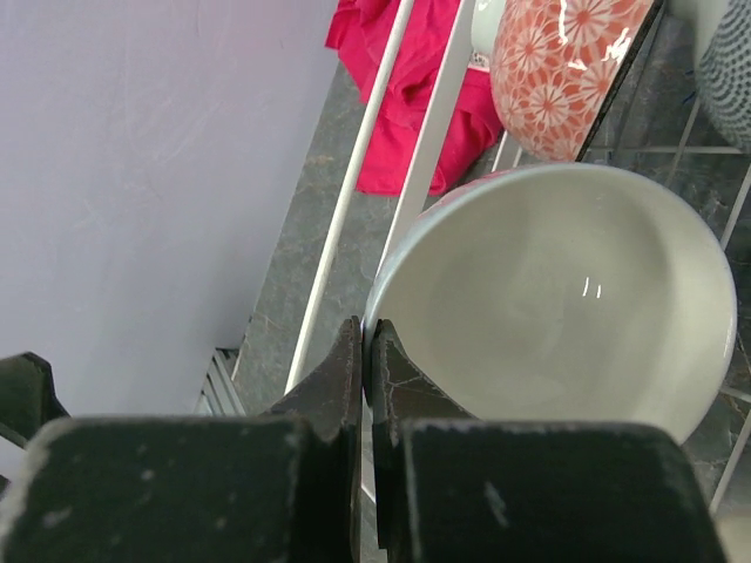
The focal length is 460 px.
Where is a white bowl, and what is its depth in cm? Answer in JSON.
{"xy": [565, 292], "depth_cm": 17.4}
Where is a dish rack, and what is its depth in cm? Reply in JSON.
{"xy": [458, 55], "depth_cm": 20.8}
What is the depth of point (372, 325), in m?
0.132
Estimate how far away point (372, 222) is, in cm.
41.8
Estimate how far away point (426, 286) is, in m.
0.161
